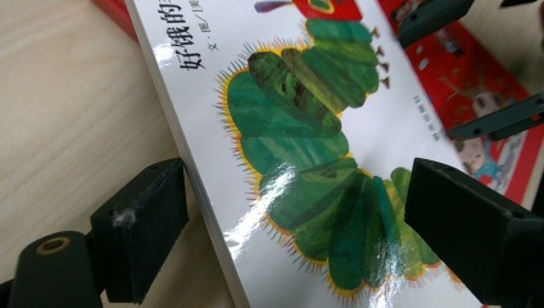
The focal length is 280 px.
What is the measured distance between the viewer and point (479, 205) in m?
0.067

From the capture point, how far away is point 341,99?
0.114 meters

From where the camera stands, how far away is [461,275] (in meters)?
0.073

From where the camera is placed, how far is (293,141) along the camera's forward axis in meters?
0.096

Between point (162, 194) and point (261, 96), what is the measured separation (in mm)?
46

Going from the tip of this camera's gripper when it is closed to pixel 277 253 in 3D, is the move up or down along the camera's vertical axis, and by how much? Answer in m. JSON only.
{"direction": "down", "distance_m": 0.022}

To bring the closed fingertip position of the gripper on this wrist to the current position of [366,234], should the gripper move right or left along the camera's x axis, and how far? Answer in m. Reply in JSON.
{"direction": "right", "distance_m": 0.023}

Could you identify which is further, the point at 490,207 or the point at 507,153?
the point at 507,153

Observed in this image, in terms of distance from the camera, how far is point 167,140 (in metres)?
0.122

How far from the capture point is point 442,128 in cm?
15.6

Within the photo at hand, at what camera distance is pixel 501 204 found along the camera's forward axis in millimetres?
63

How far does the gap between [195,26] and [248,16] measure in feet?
0.071

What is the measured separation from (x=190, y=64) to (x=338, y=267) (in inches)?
3.22

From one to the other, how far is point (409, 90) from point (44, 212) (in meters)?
0.173

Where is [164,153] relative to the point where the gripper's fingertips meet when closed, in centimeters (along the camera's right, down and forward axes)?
(-5.6, -0.8, 0.7)

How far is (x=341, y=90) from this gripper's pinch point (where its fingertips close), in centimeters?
3.9

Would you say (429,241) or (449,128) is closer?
(429,241)

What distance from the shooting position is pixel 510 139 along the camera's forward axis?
0.593ft

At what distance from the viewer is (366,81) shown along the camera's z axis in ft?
0.418

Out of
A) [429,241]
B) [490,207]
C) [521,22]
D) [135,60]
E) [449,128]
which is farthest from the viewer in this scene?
[521,22]

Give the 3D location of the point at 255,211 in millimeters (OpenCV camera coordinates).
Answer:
(-5, 17, 85)

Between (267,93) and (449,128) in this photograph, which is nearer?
(267,93)

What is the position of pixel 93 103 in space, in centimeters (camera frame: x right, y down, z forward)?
(-7.5, -2.1, 11.6)

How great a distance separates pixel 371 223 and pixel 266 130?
50mm

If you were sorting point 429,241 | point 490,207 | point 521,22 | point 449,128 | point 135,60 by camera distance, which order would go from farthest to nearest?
point 521,22
point 449,128
point 135,60
point 429,241
point 490,207

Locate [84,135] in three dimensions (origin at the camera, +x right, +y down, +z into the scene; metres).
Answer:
(-0.076, -0.008, 0.112)
